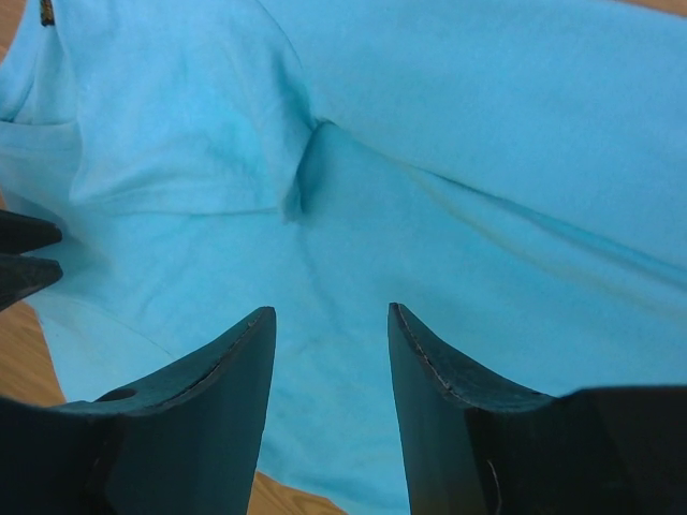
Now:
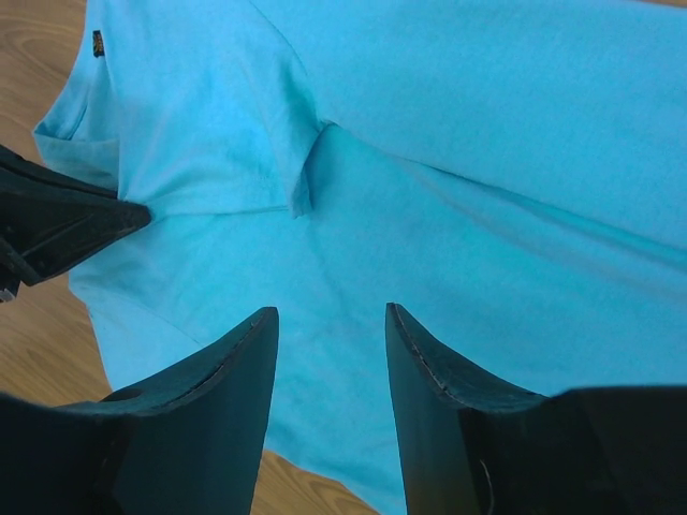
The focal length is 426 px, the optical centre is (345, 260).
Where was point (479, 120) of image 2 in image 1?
[490, 128]
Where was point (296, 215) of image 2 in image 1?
[287, 219]
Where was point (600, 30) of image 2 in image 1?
[622, 40]
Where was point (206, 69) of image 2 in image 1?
[182, 51]
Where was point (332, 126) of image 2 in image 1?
[327, 124]
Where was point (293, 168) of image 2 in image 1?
[285, 170]
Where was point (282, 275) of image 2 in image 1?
[267, 283]
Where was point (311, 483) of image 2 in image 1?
[294, 498]
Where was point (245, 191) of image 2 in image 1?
[226, 191]
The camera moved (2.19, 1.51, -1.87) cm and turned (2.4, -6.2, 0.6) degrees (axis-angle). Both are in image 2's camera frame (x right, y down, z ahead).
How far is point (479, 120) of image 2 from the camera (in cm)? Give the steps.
In image 1: (490, 128)
Lens distortion: small
Corrected for the turn = (490, 128) rotated by (-2.4, 6.2, -0.6) degrees = (540, 140)
Disparity in x = 540 - 479 = 61 px
Pixels from centre = 540 - 345 = 195 px
Depth = (focal length * move right - pixels from centre * move ahead) / disparity = (426 * 2.19 - 195 * (-1.87)) / 61 = (932.94 - (-364.65)) / 61 = 1297.59 / 61 = 21.3 cm
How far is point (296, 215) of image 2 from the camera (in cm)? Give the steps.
In image 1: (287, 219)
Lens distortion: small
Corrected for the turn = (287, 219) rotated by (-2.4, 6.2, -0.6) degrees = (333, 238)
Disparity in x = 333 - 296 = 37 px
Pixels from centre = 333 - 345 = -12 px
Depth = (focal length * move right - pixels from centre * move ahead) / disparity = (426 * 2.19 - (-12) * (-1.87)) / 37 = (932.94 - 22.44) / 37 = 910.5 / 37 = 24.6 cm
